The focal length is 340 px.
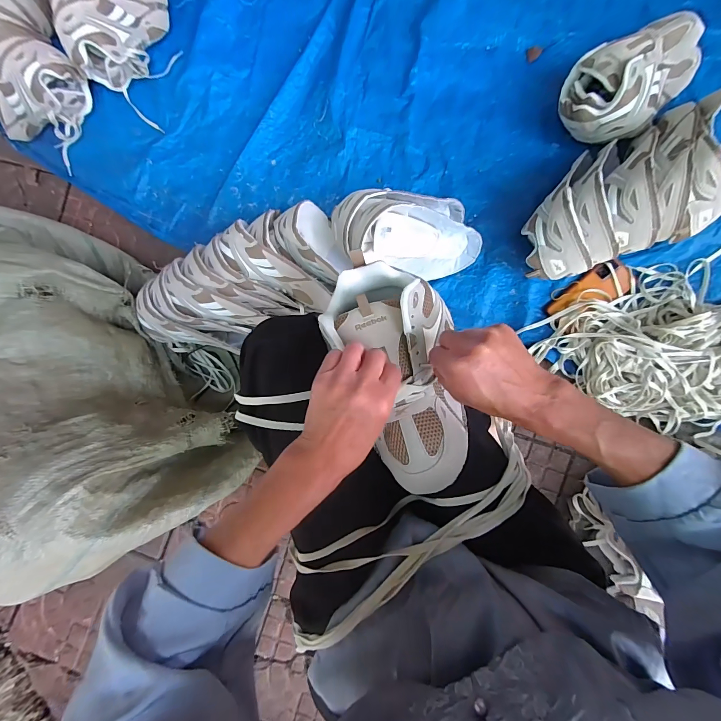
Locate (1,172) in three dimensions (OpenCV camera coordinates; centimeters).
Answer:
(-89.5, -46.9, 84.7)

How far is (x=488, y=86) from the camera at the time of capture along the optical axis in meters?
0.69

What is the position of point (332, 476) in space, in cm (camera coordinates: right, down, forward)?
(-2.2, 9.4, 27.5)

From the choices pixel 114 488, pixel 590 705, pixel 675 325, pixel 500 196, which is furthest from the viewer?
pixel 500 196

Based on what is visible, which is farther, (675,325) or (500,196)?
(500,196)

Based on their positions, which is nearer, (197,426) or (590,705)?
(590,705)

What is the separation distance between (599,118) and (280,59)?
669 millimetres

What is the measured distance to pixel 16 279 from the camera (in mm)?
557

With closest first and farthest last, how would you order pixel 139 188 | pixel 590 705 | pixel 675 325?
pixel 590 705 < pixel 675 325 < pixel 139 188

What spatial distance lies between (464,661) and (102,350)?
0.71 meters

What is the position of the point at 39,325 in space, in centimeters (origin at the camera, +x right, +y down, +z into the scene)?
(-54.0, -5.8, 57.1)

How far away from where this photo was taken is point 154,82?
2.586ft

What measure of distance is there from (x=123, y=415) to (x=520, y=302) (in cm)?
75.6

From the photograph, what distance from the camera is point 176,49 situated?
777 mm

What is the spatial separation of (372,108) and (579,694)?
91.3 cm

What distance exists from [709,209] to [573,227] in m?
0.20

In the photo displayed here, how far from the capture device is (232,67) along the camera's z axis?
0.77 meters

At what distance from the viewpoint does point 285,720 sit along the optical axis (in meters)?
0.72

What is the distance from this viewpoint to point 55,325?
0.58 m

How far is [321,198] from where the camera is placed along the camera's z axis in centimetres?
74.0

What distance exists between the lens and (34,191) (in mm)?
826

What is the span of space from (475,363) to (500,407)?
4.3cm

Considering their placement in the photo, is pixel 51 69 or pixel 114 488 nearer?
pixel 114 488
